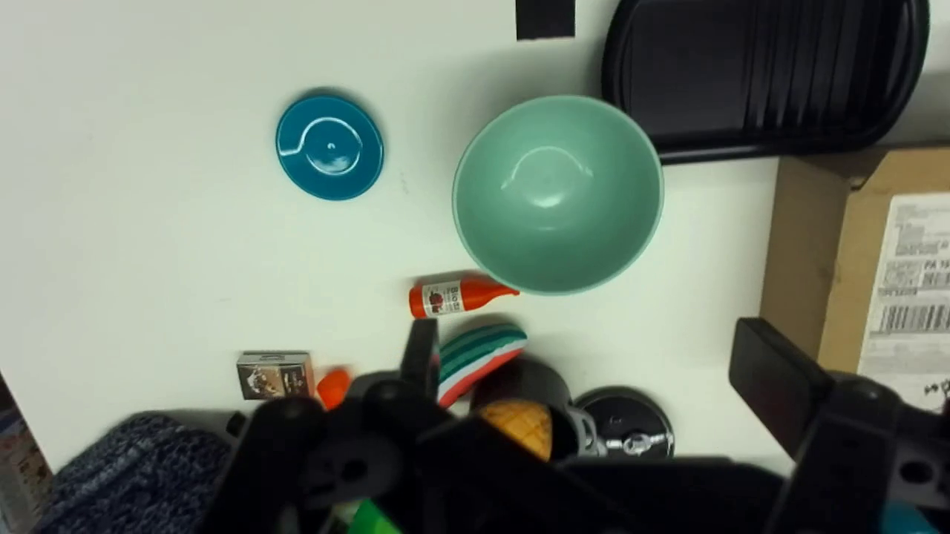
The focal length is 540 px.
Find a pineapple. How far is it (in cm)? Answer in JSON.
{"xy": [524, 425], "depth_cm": 52.7}
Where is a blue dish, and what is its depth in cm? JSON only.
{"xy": [330, 147], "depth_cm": 49.3}
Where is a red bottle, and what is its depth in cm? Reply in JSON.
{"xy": [461, 297], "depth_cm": 53.5}
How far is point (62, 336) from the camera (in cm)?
59.7
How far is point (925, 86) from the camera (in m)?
0.470
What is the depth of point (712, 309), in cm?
56.2
